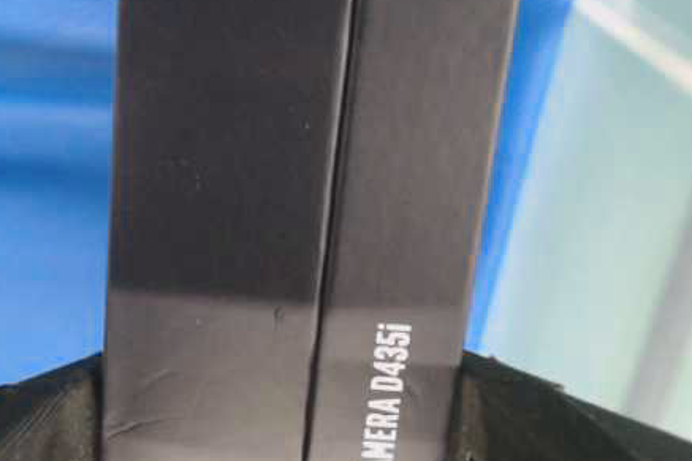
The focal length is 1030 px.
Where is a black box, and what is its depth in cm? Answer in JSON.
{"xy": [434, 13], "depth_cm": 12.5}
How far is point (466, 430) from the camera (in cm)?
14.1
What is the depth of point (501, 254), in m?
0.276
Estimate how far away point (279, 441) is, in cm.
14.0
